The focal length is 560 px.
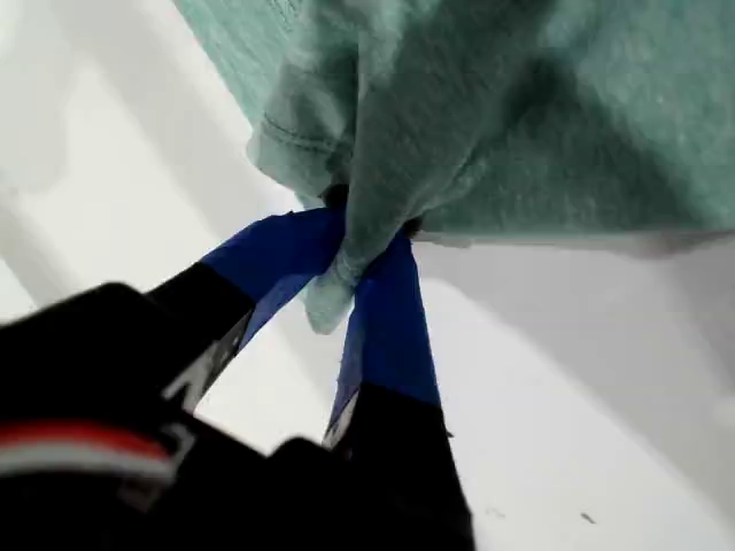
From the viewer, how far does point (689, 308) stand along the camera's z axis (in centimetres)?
13.3

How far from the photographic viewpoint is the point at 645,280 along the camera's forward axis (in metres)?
0.135

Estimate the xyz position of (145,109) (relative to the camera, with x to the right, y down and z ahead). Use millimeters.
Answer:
(-80, -61, 208)

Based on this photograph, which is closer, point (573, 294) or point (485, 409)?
point (573, 294)

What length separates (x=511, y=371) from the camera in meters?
0.175

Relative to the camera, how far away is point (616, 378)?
0.156 metres

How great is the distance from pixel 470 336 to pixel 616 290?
49 millimetres

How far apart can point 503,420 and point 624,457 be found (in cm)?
3.7

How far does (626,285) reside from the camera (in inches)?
5.46

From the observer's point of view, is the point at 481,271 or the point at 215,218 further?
the point at 215,218

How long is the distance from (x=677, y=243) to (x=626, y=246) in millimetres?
10

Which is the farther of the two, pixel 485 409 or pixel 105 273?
pixel 105 273

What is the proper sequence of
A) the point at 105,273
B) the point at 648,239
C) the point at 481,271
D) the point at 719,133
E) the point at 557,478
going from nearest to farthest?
the point at 719,133, the point at 648,239, the point at 481,271, the point at 557,478, the point at 105,273

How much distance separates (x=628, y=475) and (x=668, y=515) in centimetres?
1.6

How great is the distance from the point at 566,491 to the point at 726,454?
5.4cm

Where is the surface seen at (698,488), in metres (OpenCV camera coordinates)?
(0.093, 0.059, 0.158)

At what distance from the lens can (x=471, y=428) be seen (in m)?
0.199

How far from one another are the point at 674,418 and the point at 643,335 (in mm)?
28

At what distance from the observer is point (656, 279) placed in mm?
134

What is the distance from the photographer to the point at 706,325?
13.3cm

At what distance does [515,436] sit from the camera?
18.9cm

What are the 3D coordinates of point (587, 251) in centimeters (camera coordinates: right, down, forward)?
(5.5, -0.6, 14.0)

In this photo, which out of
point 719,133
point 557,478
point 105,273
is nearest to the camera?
point 719,133
